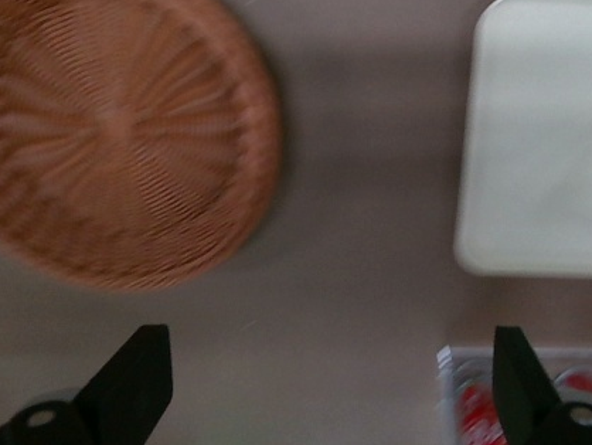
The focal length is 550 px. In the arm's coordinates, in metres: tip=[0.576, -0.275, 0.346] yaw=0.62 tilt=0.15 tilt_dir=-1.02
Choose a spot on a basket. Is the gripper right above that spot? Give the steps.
Basket: at (101, 106)
Spot straight below the gripper: (365, 95)
Error right in the picture ~ -0.232 m
Error up in the picture ~ -0.004 m
Picture right, in the arm's axes = (cos(yaw), sin(yaw)) = (cos(0.62), sin(0.62)) = (0.814, 0.581)
Picture up, in the arm's axes = (-sin(yaw), cos(yaw)) = (-0.581, 0.814)
Move = error right * picture right + error up * picture up = -0.232 * (0.814, 0.581) + (-0.004) * (-0.581, 0.814) = (-0.187, -0.138) m
New position = tip + move = (0.576, -0.275) + (-0.187, -0.138) = (0.389, -0.413) m
Length of the move = sqrt((-0.187)**2 + (-0.138)**2) = 0.232 m
Lined up (within 0.02 m)? 0.232 >= 0.02, so no
